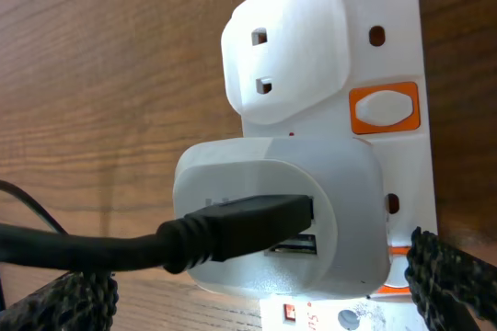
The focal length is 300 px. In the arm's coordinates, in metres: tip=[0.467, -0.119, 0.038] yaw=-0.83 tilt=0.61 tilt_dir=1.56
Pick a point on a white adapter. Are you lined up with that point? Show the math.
White adapter: at (331, 263)
Spot straight below the gripper: (249, 273)
Gap right in the picture ≈ 0.028 m
Gap up in the picture ≈ 0.011 m
Picture right, in the arm's axes = (cos(yaw), sin(yaw)) = (cos(-0.83), sin(-0.83)) = (0.675, -0.738)
Picture up, in the arm's axes = (-sin(yaw), cos(yaw)) = (0.738, 0.675)
Move = gap right · picture right + gap up · picture up = 0.028 · (0.675, -0.738) + 0.011 · (0.738, 0.675) = (0.027, -0.013) m
New position = tip + move = (0.467, -0.119) + (0.027, -0.013) = (0.494, -0.132) m
Distance to move = √(0.027² + (-0.013)²) = 0.030 m
Lined up (within 0.02 m)? 0.030 ≥ 0.02, so no
